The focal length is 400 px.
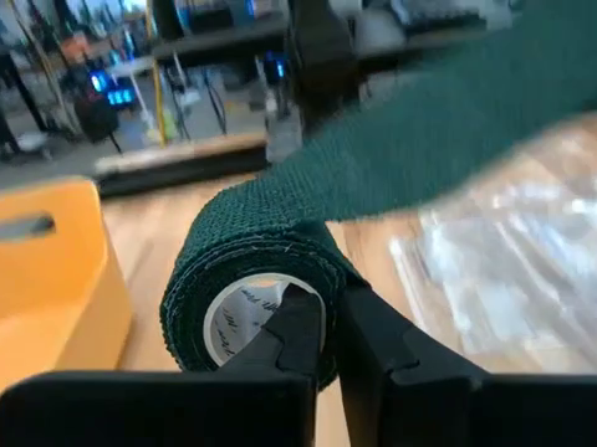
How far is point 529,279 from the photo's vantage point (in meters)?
0.309

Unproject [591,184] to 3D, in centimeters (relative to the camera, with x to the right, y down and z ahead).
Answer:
(28.7, -3.8, 40.0)

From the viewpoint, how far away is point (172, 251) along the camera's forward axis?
0.435 meters

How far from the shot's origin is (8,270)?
345 millimetres

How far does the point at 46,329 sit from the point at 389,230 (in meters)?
0.329

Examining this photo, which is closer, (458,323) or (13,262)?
(458,323)

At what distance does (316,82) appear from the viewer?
481 mm

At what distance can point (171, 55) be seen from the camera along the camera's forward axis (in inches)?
36.27

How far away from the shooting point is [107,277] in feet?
0.961

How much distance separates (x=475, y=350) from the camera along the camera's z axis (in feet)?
0.875

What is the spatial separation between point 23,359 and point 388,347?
368mm

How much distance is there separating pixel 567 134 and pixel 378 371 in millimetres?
552

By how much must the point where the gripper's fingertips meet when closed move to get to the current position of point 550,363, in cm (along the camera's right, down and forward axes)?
(14.9, 6.6, 14.1)

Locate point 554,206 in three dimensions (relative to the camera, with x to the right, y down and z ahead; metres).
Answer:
(0.238, -0.016, 0.379)

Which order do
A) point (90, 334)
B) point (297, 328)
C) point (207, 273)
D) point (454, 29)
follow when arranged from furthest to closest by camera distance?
point (454, 29), point (90, 334), point (207, 273), point (297, 328)

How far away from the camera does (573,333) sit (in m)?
0.264

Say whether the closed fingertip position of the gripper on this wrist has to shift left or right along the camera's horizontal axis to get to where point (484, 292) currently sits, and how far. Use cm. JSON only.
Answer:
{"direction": "right", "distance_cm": 13.3}

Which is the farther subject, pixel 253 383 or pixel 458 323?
pixel 458 323

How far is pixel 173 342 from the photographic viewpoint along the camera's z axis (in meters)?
0.104

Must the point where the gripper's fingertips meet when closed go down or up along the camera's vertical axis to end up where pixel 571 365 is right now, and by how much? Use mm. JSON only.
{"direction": "down", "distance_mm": 67}

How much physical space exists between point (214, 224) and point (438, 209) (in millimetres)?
343

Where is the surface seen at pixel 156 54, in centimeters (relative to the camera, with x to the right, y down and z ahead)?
(-33.3, -39.7, 93.0)

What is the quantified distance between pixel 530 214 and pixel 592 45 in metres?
0.220

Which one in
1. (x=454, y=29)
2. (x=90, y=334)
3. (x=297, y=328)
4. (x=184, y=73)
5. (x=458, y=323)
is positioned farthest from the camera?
(x=184, y=73)

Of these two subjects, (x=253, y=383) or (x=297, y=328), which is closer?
(x=253, y=383)

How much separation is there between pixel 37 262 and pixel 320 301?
34.8 cm

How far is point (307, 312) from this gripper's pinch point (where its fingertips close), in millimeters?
29
